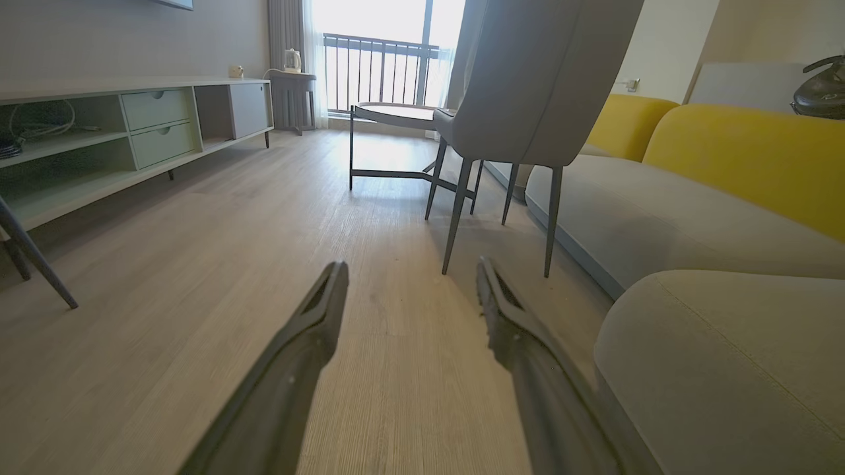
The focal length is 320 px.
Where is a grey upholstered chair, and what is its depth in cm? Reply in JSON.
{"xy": [528, 80], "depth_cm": 87.2}
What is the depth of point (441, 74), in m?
3.68
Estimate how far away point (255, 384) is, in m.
0.06
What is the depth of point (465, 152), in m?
1.04
